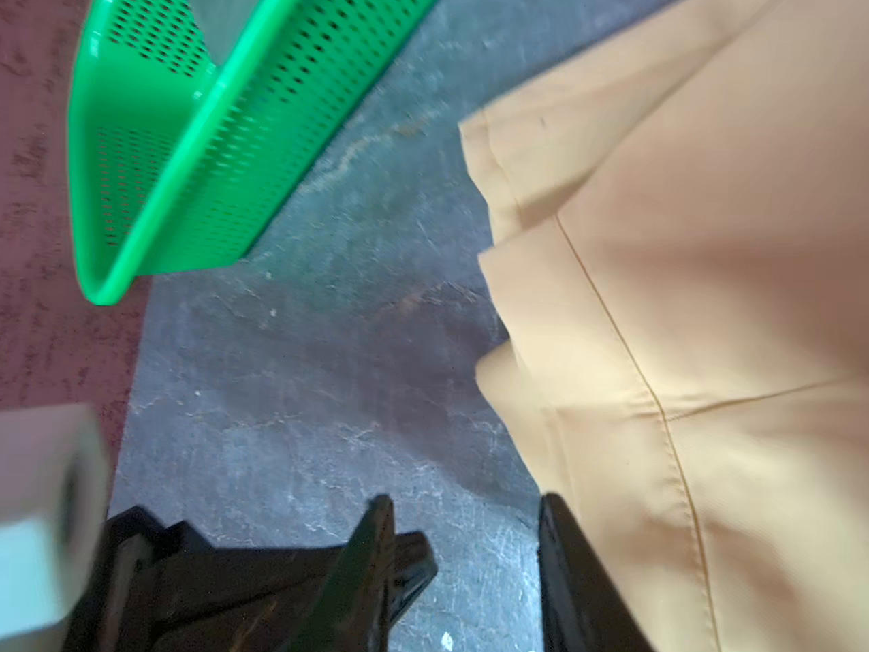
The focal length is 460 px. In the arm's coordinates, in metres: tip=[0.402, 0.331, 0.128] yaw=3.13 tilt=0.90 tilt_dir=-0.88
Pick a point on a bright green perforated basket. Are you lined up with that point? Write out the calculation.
Bright green perforated basket: at (196, 142)
Going straight down, the gripper lands at: (621, 454)
Gap right in the picture ≈ -0.186 m
Gap up in the picture ≈ 0.133 m
Picture right, in the arm's axes = (cos(yaw), sin(yaw)) = (cos(3.13), sin(3.13)) = (-1.000, 0.012)
Picture up, in the arm's axes = (-sin(yaw), cos(yaw)) = (-0.012, -1.000)
Move = gap right × picture right + gap up × picture up = -0.186 × (-1.000, 0.012) + 0.133 × (-0.012, -1.000) = (0.184, -0.135) m
Goal = tip + move = (0.402, 0.331) + (0.184, -0.135) = (0.586, 0.196) m
Length of the move = √(0.184² + (-0.135)²) = 0.228 m
Lined up (within 0.02 m)? 0.228 ≥ 0.02, so no
